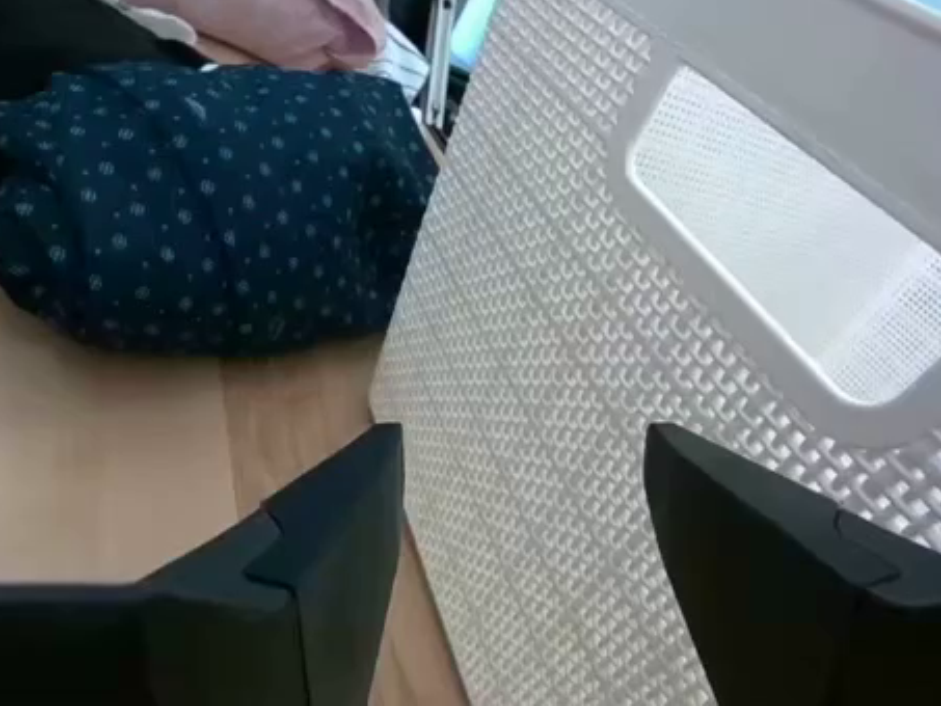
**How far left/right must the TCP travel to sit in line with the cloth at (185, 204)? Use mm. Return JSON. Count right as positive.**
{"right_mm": -103}

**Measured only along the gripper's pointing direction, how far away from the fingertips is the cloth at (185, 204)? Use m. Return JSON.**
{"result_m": 0.133}

